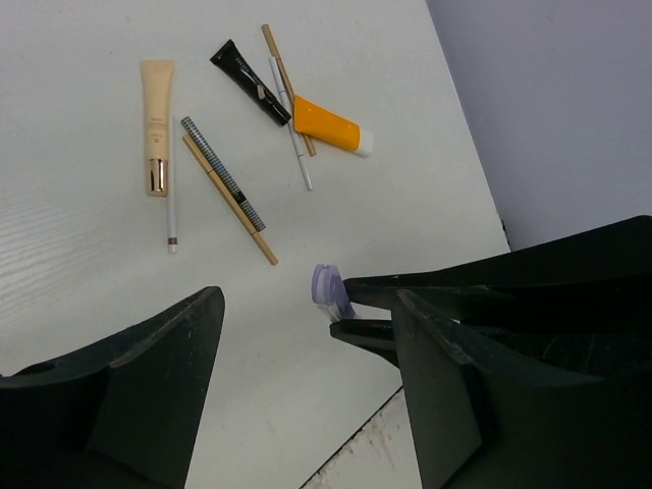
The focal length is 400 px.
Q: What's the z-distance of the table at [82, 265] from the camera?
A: Roughly 312 millimetres.
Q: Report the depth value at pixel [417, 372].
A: 111 millimetres.
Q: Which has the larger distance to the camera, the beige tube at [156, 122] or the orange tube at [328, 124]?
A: The more distant is the orange tube.
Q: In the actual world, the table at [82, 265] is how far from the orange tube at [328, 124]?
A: Roughly 290 millimetres in a straight line.
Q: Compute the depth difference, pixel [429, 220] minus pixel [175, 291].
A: Around 220 millimetres deeper.
